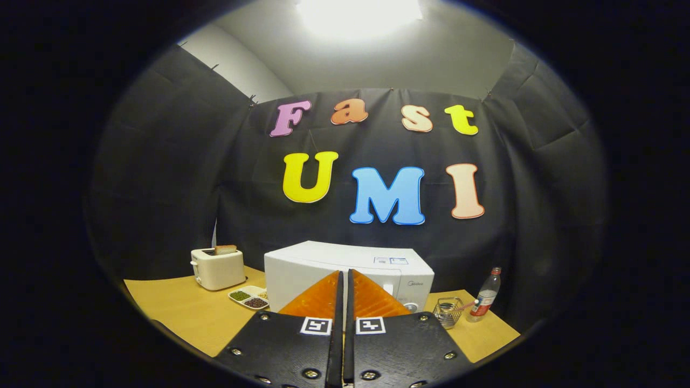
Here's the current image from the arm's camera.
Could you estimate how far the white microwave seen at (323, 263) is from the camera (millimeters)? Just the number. 365
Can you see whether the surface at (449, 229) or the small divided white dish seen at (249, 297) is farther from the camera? surface at (449, 229)
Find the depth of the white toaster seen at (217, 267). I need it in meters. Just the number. 0.447
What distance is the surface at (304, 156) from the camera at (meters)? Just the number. 0.931
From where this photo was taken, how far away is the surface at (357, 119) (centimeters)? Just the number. 93.9
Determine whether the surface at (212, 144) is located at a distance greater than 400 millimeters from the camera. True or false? true
